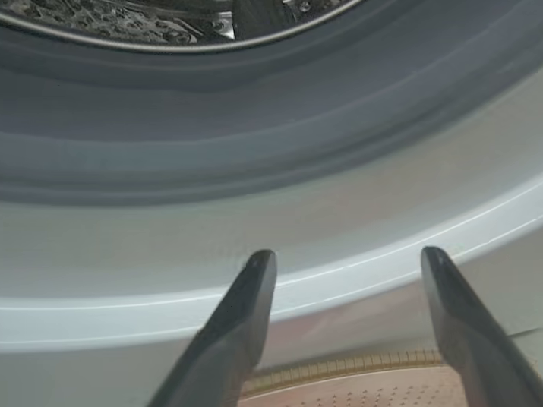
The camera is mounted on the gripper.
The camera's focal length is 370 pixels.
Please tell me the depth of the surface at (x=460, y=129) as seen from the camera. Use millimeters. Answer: 111
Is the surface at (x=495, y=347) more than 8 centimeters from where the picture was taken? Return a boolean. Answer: false
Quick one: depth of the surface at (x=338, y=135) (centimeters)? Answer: 10.8
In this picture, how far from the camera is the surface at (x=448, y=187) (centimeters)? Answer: 13.4
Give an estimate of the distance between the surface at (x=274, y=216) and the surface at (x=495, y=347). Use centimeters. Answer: 8.6
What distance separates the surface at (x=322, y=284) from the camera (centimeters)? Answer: 16.2
